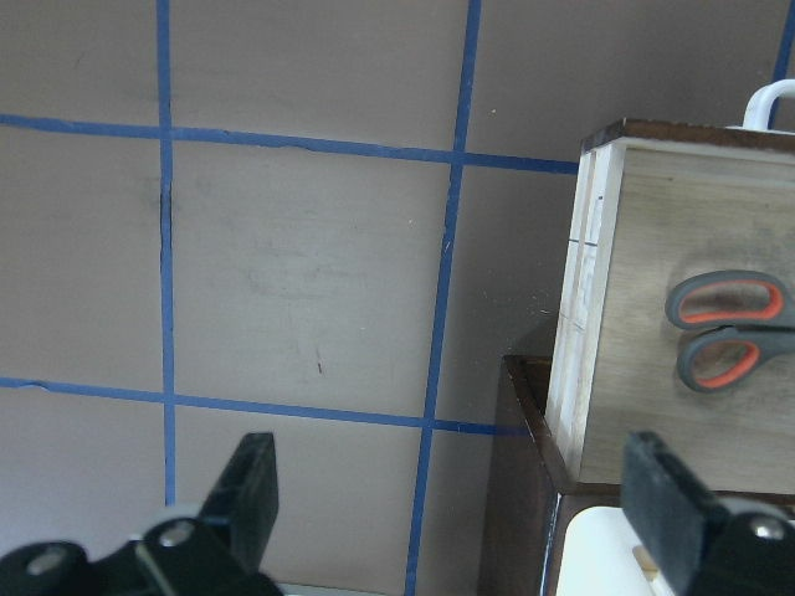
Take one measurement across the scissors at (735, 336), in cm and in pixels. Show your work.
True span: about 7.1 cm
Opposite edges: (722, 271), (744, 378)
Apparent span = sqrt((744 - 722)^2 + (378 - 271)^2) = 109 px
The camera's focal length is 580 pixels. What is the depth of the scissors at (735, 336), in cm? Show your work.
Depth = focal length * true span / apparent span = 580 * 7.1 / 109 = 37.8 cm
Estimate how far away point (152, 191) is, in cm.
48.3
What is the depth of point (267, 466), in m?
0.14
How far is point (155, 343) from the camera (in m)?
0.52
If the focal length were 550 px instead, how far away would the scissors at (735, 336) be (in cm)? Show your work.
Depth = focal length * true span / apparent span = 550 * 7.1 / 109 = 35.8 cm
